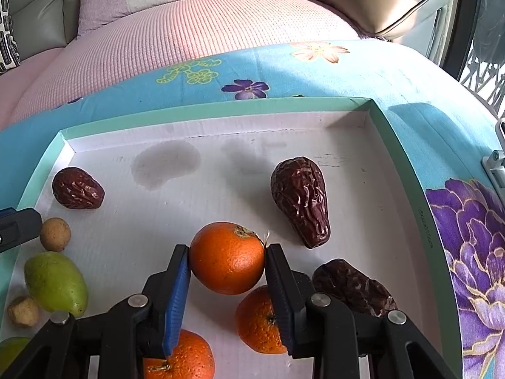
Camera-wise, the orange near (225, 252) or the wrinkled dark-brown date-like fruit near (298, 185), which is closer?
the orange
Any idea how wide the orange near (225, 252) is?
3.2cm
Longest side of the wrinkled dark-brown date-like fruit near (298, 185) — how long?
5.3cm
